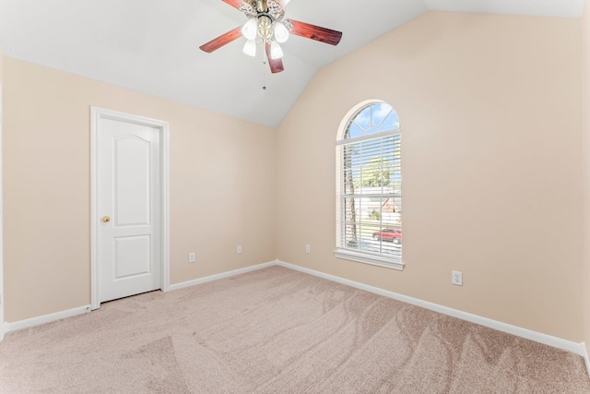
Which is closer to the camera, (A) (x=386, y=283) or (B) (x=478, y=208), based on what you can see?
(B) (x=478, y=208)

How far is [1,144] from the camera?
2148mm

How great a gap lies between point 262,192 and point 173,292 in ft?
6.31

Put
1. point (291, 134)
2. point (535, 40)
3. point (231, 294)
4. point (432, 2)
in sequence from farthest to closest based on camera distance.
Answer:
1. point (291, 134)
2. point (231, 294)
3. point (432, 2)
4. point (535, 40)

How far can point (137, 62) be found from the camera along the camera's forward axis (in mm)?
2664

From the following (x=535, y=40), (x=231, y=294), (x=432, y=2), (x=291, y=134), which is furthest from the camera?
(x=291, y=134)

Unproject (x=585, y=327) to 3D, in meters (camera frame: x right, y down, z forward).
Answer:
(2.07, 0.93, 1.82)

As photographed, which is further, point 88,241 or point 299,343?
point 88,241

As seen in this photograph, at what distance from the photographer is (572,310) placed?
191cm

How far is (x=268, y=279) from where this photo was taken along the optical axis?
11.8 ft

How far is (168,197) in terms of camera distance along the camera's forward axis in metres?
3.19

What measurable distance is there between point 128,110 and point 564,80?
159 inches

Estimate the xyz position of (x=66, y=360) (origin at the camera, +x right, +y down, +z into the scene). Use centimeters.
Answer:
(-163, 117, 183)

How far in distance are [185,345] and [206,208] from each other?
6.20 ft

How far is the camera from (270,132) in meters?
4.33

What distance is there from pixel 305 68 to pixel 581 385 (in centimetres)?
391

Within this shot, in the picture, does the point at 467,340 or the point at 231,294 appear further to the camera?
the point at 231,294

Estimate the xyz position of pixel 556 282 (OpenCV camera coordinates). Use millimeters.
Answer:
(2019, 662, 1974)

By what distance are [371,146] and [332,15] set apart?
4.90 ft

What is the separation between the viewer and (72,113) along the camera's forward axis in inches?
99.5

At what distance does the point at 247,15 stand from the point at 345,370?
2.66 meters

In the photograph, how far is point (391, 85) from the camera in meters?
2.92

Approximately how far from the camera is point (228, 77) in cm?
325
